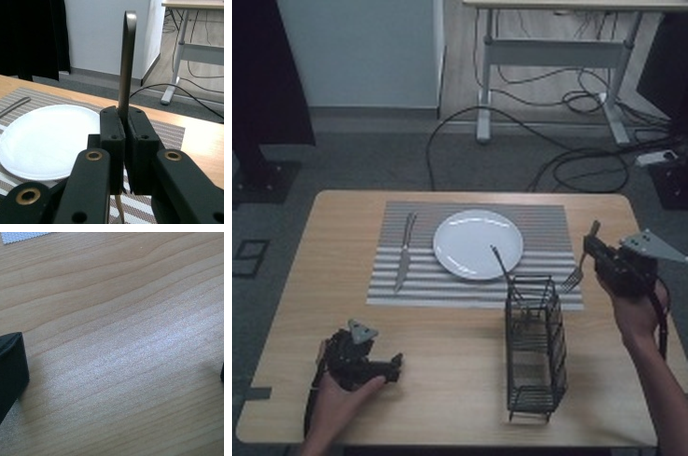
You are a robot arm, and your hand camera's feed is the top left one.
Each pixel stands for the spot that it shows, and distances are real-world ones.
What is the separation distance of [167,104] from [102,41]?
0.80 metres

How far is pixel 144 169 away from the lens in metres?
0.08

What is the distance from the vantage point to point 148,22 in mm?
1630

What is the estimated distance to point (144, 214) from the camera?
271 millimetres

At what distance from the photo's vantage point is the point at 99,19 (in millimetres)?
1711

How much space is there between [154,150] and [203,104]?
172.3cm

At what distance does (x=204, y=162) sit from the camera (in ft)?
1.13

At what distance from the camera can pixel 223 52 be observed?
1.62 m

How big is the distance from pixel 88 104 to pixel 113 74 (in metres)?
1.48

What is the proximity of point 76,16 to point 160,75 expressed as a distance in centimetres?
98.2

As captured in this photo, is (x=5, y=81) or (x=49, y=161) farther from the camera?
(x=5, y=81)

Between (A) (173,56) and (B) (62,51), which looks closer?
(B) (62,51)

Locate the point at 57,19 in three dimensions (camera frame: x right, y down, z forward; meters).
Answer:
(-0.500, -0.841, 1.827)

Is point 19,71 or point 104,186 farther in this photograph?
point 19,71

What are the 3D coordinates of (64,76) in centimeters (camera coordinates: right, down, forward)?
(-49.6, -37.8, 211.1)

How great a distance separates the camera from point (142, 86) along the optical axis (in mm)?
1902

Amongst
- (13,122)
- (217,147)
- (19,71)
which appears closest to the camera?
(217,147)

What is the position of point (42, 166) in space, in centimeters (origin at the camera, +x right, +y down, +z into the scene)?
(-11.4, 8.9, 32.7)

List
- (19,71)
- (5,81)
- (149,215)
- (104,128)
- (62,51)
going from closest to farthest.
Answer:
(104,128)
(149,215)
(5,81)
(19,71)
(62,51)

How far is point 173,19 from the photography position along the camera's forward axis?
13.268ft

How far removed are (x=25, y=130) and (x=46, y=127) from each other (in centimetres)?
4.0

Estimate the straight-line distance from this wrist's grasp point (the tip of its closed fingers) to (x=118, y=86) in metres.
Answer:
1.80

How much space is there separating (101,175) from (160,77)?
2.05m

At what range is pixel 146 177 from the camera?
0.08 m

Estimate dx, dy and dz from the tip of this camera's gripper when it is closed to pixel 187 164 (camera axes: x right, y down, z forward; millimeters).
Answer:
(21, 11, -45)

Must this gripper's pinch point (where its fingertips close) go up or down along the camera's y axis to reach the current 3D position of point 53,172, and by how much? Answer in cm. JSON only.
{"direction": "down", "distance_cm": 8.9}

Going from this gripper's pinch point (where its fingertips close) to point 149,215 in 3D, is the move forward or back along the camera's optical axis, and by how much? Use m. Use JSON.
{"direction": "forward", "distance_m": 0.157}
